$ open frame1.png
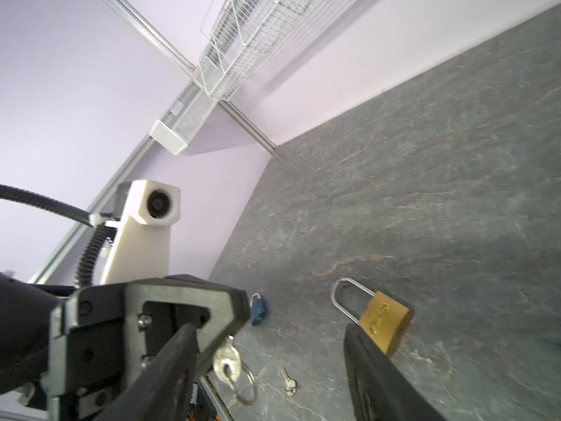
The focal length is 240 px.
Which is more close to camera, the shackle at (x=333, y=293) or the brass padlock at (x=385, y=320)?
the brass padlock
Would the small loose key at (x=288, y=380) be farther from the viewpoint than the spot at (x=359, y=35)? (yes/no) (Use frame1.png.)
no
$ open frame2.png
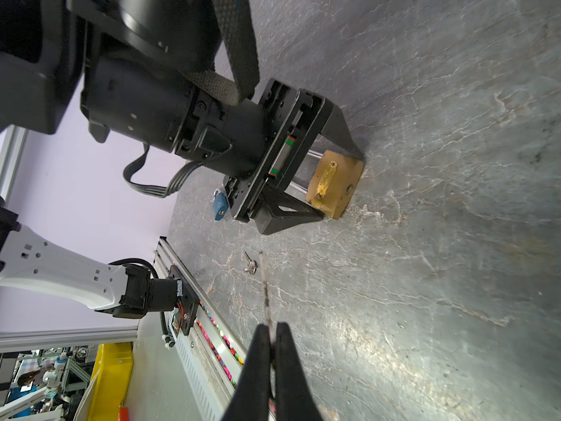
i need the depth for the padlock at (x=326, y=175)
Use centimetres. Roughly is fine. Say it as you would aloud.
twenty-four centimetres
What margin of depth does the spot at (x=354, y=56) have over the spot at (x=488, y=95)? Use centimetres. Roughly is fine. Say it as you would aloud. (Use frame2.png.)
ten centimetres
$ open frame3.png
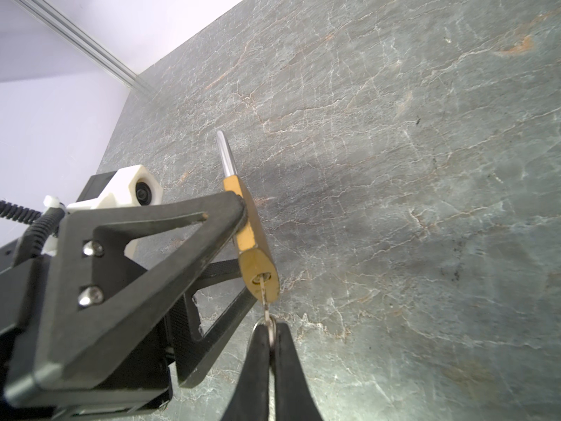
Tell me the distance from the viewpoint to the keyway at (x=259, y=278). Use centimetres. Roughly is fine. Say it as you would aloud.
twelve centimetres
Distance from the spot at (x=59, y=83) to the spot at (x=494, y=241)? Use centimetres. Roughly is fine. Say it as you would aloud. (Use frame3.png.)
ninety centimetres
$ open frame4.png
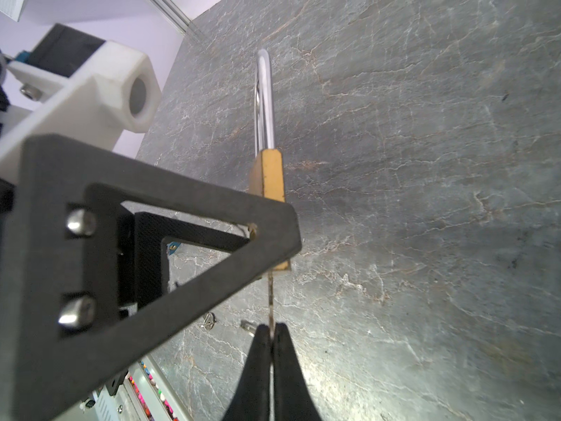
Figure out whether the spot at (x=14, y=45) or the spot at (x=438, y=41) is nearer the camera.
the spot at (x=438, y=41)
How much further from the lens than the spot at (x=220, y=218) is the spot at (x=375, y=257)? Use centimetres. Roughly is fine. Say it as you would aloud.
thirteen centimetres
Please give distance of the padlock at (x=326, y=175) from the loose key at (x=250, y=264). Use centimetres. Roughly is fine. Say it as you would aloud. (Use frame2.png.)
seventeen centimetres
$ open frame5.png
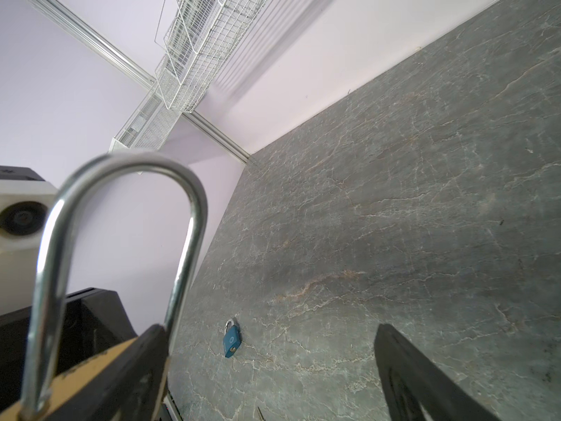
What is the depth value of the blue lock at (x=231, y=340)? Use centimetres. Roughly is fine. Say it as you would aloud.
forty-four centimetres
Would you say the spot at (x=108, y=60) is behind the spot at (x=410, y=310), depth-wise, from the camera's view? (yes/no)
yes
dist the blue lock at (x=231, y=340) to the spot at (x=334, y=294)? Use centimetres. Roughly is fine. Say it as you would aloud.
twenty-three centimetres
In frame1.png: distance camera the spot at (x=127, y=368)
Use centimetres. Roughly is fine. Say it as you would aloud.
fourteen centimetres
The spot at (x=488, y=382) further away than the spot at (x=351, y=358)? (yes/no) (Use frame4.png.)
no
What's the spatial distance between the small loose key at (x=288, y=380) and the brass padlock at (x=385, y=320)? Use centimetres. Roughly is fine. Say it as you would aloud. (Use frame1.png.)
eighteen centimetres
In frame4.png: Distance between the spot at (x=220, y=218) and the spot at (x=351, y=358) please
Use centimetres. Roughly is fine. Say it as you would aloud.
eighteen centimetres
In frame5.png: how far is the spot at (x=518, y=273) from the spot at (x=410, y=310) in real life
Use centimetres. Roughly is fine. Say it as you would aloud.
nine centimetres
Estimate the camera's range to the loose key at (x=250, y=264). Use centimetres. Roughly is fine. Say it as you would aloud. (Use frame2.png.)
thirty-four centimetres
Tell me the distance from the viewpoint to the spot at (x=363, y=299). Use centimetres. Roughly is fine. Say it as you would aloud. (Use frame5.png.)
thirty centimetres
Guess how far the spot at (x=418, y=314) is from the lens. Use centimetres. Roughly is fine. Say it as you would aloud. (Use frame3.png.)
sixteen centimetres
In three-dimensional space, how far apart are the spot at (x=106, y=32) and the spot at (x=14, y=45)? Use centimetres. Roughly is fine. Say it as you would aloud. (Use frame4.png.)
nineteen centimetres
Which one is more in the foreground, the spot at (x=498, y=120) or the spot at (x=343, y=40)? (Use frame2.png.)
the spot at (x=498, y=120)
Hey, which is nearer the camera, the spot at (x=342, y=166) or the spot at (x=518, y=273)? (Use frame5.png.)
the spot at (x=518, y=273)
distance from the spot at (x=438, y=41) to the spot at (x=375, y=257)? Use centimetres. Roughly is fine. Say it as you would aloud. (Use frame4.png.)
twenty centimetres
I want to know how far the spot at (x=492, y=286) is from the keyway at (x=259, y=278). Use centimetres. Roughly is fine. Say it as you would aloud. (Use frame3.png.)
fourteen centimetres
